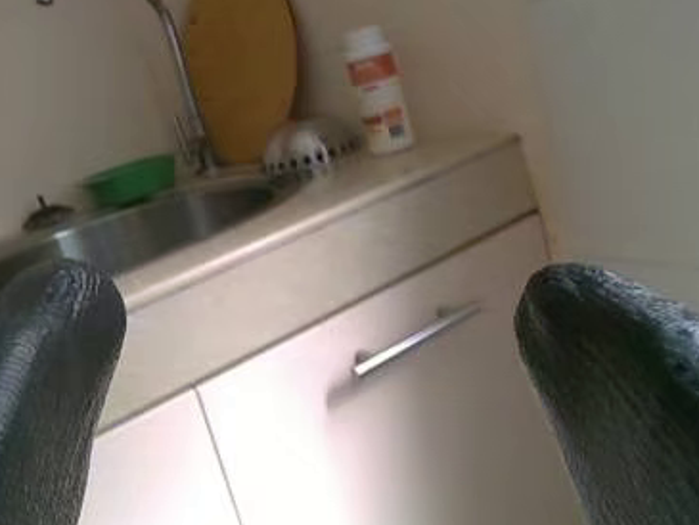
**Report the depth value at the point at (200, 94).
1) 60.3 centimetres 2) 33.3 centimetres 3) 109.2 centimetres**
3) 109.2 centimetres

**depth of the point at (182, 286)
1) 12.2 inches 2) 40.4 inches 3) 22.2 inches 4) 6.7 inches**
3) 22.2 inches

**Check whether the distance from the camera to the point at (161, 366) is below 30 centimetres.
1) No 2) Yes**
1) No

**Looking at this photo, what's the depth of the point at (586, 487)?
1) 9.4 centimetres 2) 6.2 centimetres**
1) 9.4 centimetres

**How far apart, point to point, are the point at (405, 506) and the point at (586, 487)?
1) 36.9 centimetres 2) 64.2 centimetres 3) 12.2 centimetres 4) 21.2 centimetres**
2) 64.2 centimetres

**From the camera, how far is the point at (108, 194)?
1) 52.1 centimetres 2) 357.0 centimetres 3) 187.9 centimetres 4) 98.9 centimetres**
4) 98.9 centimetres

